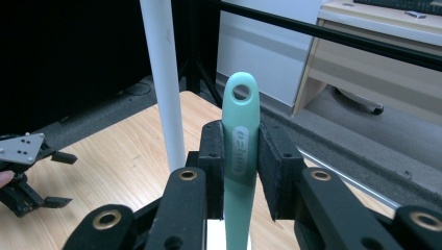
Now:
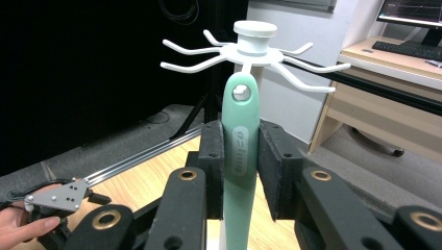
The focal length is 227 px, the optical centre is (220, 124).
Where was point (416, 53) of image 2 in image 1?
[397, 5]
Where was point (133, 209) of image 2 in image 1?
[104, 168]
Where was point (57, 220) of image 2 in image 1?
[11, 174]
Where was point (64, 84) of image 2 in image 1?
[28, 54]
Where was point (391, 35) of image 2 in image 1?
out of view
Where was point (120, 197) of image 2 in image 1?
[89, 157]
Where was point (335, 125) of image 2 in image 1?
[318, 87]
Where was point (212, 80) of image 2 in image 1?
[191, 46]
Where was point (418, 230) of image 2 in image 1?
on the gripper
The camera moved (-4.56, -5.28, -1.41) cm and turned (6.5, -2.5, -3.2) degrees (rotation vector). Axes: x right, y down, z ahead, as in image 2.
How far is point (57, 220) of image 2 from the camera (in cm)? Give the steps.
Match in image 1: (11, 174)
Lens distortion: small
Without the rotation = (11, 174) rotated by (-6.5, 2.5, 3.2) degrees = (20, 188)
Parallax in x = 20 - 57 = -37 px
Pixels from centre = 20 - 220 = -200 px
Depth = (focal length * move right - pixels from centre * move ahead) / parallax = (227 * (-4.56) - (-200) * (-1.41)) / (-37) = (-1035.12 - 282) / (-37) = -1317.12 / (-37) = 35.6 cm
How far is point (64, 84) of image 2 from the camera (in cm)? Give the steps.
Match in image 1: (28, 54)
Lens distortion: small
Without the rotation = (28, 54) rotated by (-6.5, 2.5, 3.2) degrees = (53, 74)
Parallax in x = 53 - 64 = -11 px
Pixels from centre = 53 - 220 = -167 px
Depth = (focal length * move right - pixels from centre * move ahead) / parallax = (227 * (-4.56) - (-167) * (-1.41)) / (-11) = (-1035.12 - 235.47) / (-11) = -1270.59 / (-11) = 115.5 cm
